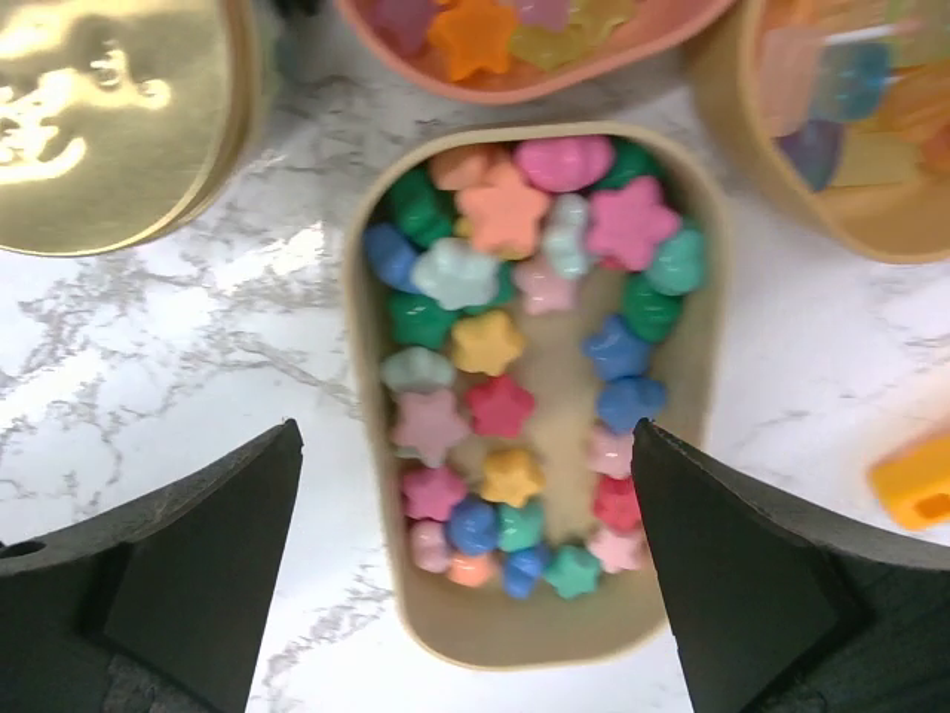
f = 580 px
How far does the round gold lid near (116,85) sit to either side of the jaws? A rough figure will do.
The off-center distance of the round gold lid near (116,85) from the gripper centerline is 6 centimeters to the left.

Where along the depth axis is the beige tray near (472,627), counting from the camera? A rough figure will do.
The distance between the camera and the beige tray near (472,627) comes out to 23 centimeters.

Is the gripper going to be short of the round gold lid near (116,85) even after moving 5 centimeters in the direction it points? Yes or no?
no

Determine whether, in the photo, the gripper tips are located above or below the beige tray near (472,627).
In the photo, the gripper tips are above the beige tray near (472,627).

